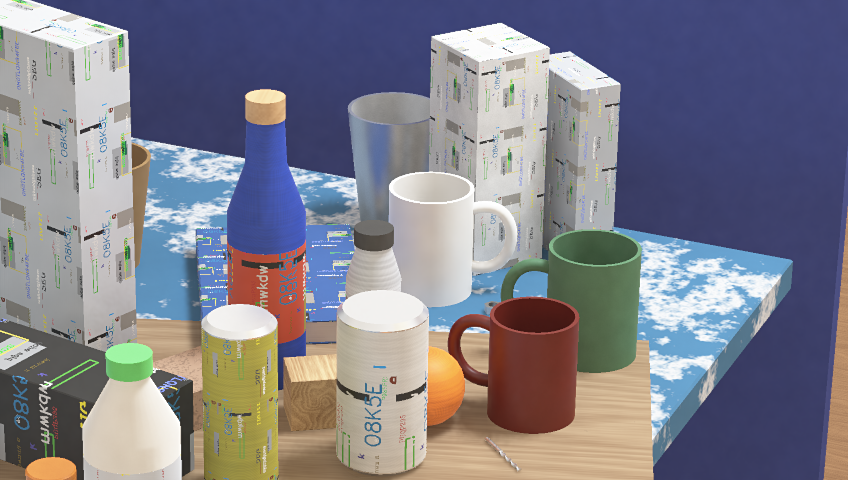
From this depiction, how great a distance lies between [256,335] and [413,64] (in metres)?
0.73

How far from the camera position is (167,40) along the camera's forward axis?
2603 millimetres

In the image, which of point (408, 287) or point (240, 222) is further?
point (408, 287)

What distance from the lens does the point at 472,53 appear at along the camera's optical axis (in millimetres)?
2170

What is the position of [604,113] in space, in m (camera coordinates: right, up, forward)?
(0.151, 0.106, 2.197)

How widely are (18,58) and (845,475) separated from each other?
1989mm

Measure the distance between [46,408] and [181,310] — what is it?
11.90 inches

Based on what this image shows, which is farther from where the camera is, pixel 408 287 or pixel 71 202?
pixel 408 287

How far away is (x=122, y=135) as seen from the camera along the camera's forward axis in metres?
1.98

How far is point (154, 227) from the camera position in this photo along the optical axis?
2315 millimetres

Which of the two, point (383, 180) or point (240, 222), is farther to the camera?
point (383, 180)

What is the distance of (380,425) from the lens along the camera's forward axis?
6.177 ft

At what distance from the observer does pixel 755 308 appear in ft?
7.17

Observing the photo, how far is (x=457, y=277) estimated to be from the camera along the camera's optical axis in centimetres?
217.1

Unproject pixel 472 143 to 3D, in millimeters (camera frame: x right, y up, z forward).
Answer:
(40, 80, 2188)

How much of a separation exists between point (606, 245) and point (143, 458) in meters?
0.54

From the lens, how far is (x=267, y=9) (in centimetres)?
254.2
